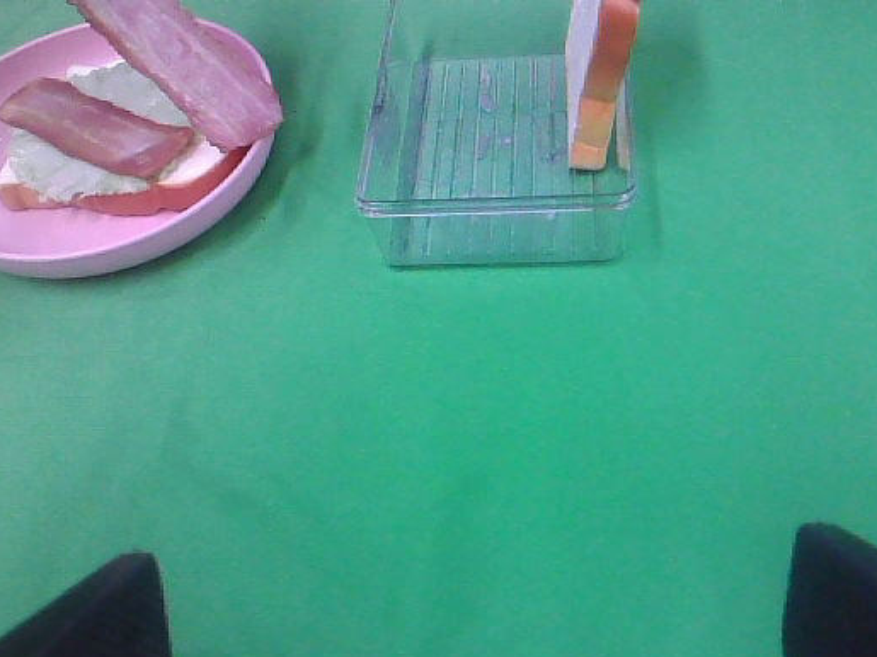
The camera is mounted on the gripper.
Hit the bacon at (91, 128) sideways toward the farthest side edge of the frame. Which way is that, left or right? Return JSON. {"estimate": "right"}
Suppose a toy car drives from the bacon straight to the photo's right side. Does it have to cross the middle of the photo? Return JSON. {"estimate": "yes"}
